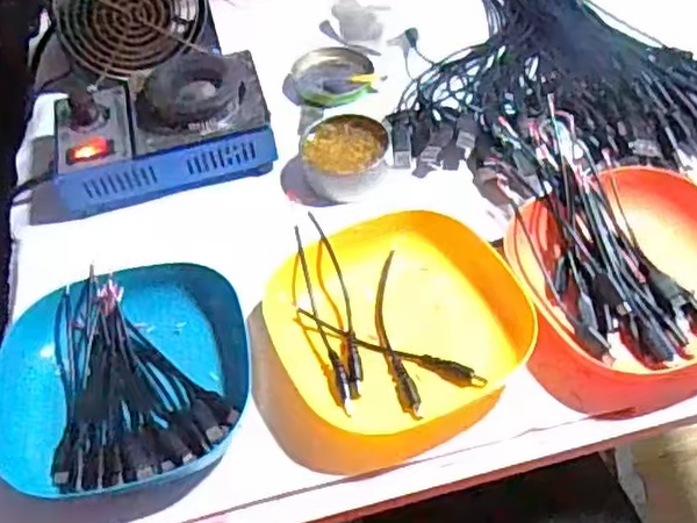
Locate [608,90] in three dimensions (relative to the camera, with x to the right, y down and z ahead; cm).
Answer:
(18.1, -11.9, 51.6)

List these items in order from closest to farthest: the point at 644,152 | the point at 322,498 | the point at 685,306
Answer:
the point at 322,498, the point at 685,306, the point at 644,152

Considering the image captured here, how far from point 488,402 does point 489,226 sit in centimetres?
13.6

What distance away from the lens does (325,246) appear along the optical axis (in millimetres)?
462

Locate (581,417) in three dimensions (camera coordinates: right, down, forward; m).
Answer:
(0.125, 0.084, 0.398)

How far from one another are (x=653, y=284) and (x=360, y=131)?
8.89 inches

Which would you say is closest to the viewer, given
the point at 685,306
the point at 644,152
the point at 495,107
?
the point at 685,306

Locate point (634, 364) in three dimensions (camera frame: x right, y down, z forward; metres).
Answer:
(0.157, 0.057, 0.407)

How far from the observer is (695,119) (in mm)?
503

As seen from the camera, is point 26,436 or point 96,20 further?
point 96,20

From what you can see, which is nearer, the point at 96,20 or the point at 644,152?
the point at 644,152

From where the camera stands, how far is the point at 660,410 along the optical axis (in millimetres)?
394

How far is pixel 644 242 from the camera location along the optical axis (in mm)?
454

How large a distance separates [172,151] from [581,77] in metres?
0.29

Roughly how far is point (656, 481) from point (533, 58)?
50.5cm

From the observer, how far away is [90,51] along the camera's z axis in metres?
0.60

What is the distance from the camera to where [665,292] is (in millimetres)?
429

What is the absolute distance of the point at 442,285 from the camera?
0.46 metres

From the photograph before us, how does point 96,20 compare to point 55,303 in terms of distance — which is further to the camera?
point 96,20

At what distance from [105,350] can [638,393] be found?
303 millimetres

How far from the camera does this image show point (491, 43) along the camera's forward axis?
1.978ft

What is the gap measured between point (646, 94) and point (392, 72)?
199mm

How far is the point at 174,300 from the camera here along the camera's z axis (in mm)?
462
